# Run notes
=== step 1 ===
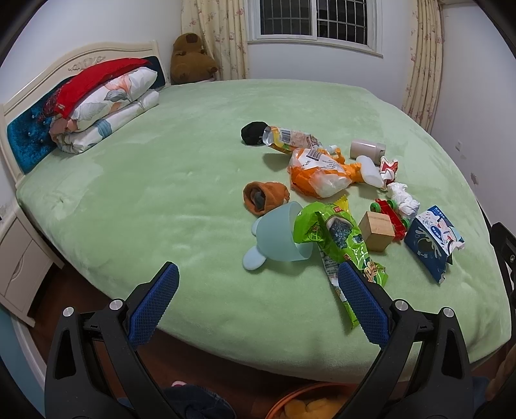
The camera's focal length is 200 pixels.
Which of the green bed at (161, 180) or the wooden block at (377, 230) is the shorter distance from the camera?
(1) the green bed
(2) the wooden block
(2)
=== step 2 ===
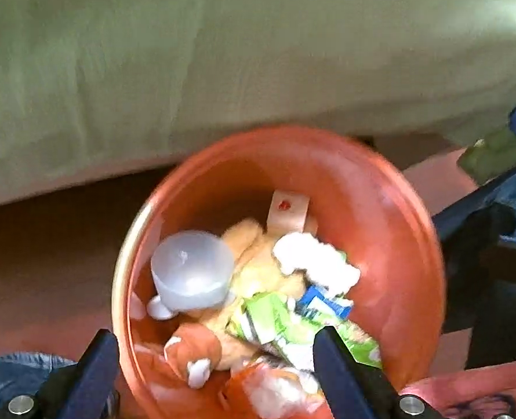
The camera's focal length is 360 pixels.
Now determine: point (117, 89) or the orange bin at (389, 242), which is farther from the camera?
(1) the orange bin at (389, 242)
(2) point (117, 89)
(1)
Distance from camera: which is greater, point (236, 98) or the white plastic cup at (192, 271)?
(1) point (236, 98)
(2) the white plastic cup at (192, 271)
(2)
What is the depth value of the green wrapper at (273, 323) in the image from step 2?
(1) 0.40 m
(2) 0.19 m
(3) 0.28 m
(3)
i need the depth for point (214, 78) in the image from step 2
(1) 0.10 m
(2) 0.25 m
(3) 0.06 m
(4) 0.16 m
(4)
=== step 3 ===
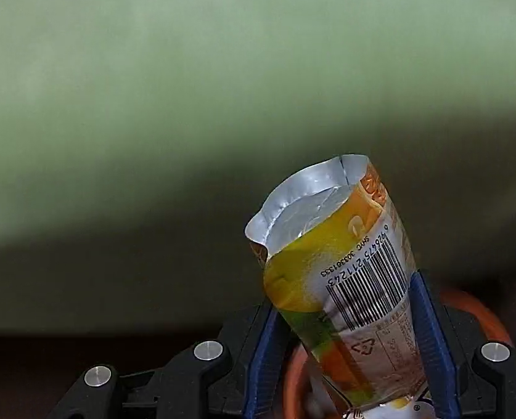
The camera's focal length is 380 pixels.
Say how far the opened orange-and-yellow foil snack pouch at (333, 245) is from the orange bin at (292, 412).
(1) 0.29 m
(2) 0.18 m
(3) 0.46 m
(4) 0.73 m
(1)
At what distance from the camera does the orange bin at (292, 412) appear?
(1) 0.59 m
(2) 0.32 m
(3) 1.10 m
(2)
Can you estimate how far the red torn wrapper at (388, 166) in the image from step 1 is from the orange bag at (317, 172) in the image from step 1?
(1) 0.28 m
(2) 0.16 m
(2)
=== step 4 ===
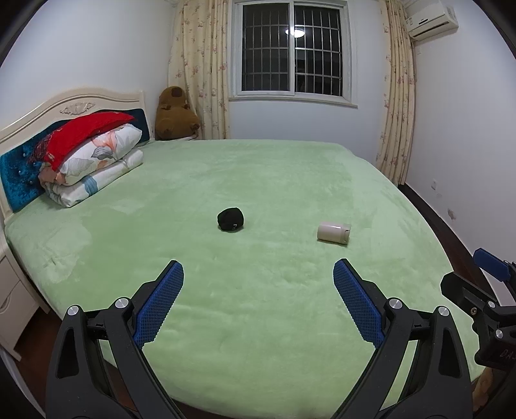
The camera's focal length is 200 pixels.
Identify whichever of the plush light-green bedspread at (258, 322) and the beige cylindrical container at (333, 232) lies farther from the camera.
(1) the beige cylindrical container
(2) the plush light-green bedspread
(1)
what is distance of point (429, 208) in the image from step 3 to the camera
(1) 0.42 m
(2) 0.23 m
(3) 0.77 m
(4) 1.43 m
(2)
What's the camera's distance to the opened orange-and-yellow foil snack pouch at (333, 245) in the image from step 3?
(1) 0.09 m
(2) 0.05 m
(1)
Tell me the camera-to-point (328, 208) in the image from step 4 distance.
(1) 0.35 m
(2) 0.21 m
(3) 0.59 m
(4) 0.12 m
(3)
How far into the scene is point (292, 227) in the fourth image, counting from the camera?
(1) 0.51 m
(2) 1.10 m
(1)
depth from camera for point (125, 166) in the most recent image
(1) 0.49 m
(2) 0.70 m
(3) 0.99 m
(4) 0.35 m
(3)
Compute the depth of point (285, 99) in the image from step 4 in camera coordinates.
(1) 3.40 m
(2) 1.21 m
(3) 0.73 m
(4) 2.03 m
(4)
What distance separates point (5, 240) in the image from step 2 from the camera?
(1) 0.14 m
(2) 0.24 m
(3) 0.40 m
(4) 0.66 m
(3)
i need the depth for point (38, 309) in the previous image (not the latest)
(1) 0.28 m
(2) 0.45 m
(1)
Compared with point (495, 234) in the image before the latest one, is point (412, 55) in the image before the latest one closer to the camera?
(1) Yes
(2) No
(1)
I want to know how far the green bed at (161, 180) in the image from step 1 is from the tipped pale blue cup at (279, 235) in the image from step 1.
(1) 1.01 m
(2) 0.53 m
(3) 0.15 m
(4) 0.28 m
(4)
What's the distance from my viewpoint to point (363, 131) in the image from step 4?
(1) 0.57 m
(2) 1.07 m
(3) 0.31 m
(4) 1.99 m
(4)
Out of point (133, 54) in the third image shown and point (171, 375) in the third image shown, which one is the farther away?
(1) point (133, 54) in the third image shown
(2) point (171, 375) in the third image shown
(1)
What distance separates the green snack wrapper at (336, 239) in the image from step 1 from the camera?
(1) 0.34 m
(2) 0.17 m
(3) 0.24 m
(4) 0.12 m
(2)
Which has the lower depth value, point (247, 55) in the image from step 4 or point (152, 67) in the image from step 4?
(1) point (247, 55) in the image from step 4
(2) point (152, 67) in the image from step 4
(2)
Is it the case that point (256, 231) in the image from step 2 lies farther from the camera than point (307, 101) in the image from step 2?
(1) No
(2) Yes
(2)
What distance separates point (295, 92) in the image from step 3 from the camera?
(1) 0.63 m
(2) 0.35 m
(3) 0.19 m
(3)
